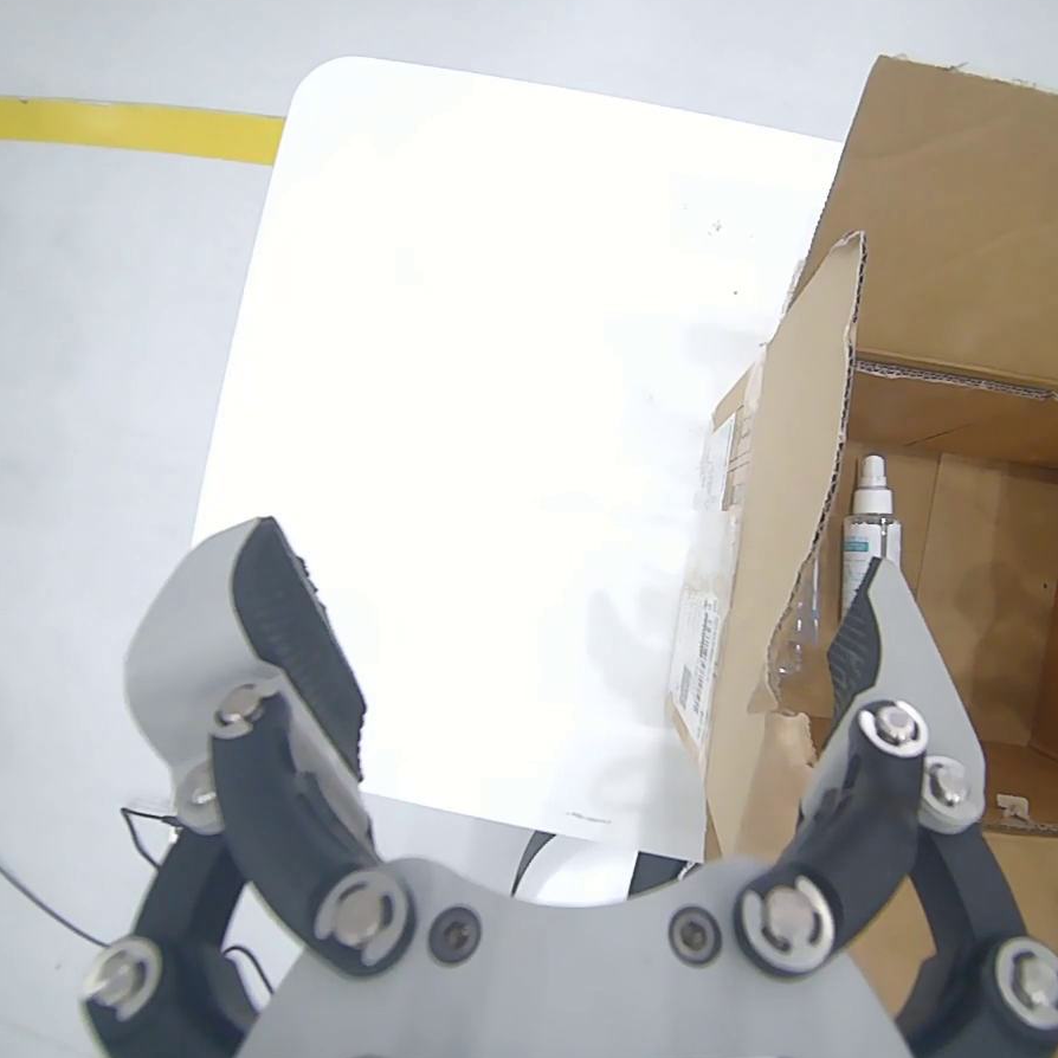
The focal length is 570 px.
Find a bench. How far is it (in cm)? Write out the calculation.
Pixel: (462, 440)
Opposite edges: (424, 805), (565, 90)
Span in pixels = sqrt((565 - 424)^2 + (805 - 90)^2) = 729 px
Real span: about 59.3 cm
Distance = focal length * real span / span in pixels = 570 * 59.3 / 729 = 46.4 cm
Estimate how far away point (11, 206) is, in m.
1.08
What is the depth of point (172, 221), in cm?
107.4
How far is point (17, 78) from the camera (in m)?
1.07
